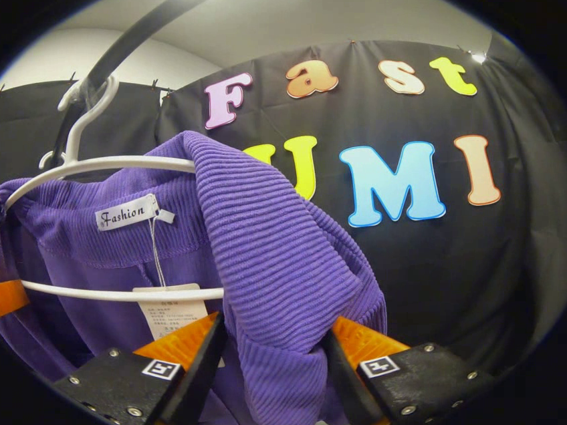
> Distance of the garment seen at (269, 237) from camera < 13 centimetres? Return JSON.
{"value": true}
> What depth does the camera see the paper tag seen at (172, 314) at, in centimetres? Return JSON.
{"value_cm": 12.6}
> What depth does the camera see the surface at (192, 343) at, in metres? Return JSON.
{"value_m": 0.081}
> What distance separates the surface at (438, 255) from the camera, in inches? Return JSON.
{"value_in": 26.3}
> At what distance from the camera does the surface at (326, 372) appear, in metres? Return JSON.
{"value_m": 0.084}
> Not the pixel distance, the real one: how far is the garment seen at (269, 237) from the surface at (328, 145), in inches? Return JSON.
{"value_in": 32.0}
